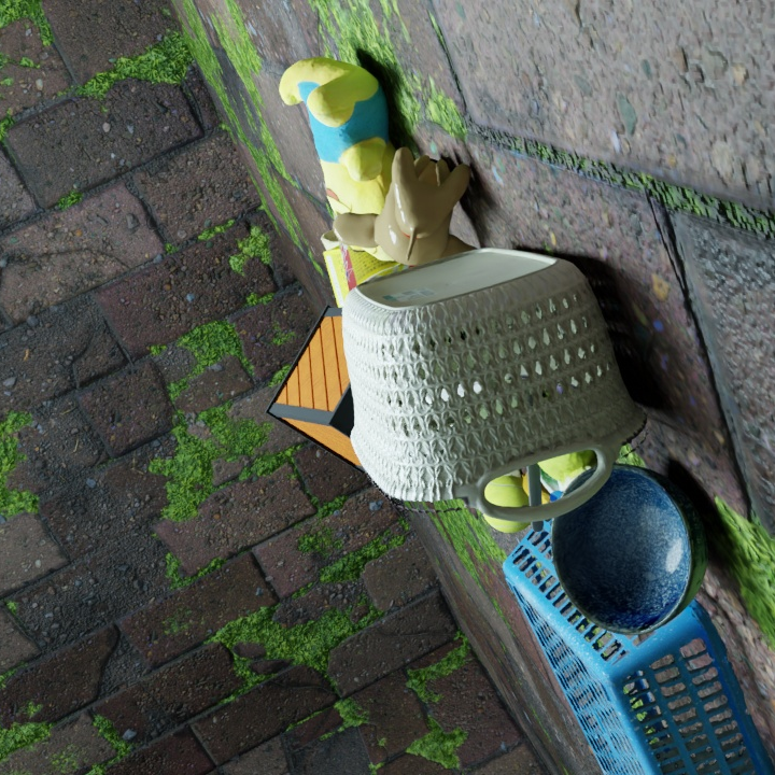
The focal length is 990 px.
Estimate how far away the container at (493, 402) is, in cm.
69.4
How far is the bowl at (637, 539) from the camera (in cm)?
67.8
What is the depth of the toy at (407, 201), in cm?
80.5
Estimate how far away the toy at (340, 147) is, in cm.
94.4
